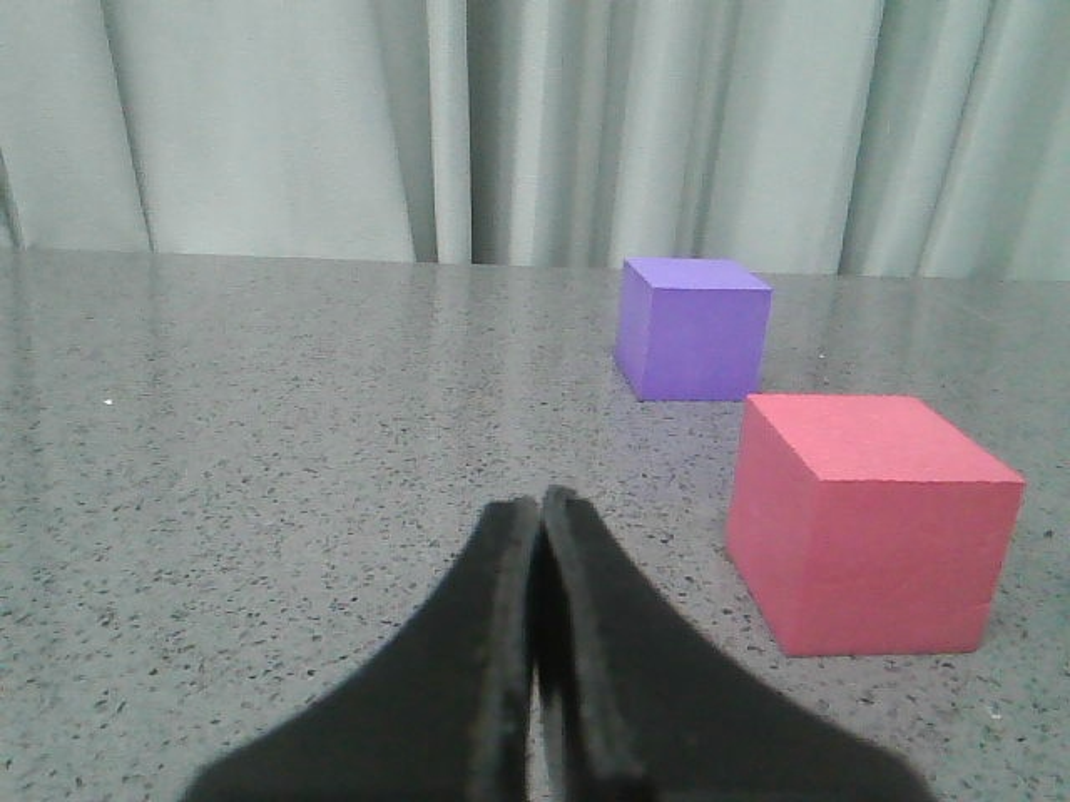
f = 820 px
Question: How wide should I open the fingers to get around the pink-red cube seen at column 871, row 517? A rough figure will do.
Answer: 9 cm.

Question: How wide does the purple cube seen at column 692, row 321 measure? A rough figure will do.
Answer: 8 cm.

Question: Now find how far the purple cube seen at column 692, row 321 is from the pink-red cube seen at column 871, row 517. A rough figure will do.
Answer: 18 cm.

